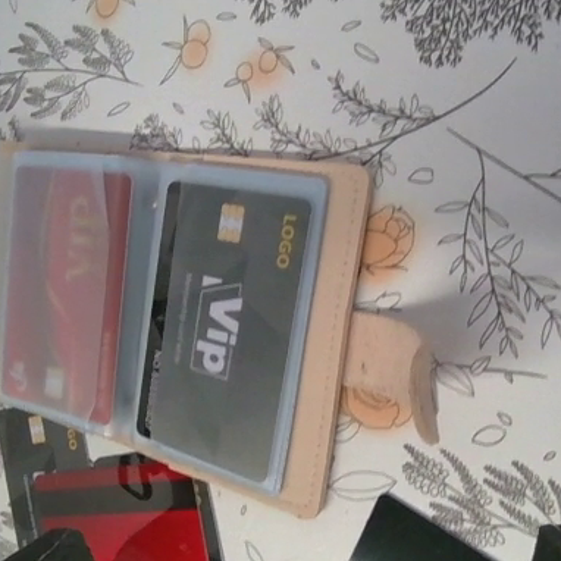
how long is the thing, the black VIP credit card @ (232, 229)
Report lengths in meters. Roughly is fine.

0.09 metres

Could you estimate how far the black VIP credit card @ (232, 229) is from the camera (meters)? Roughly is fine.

0.19 metres

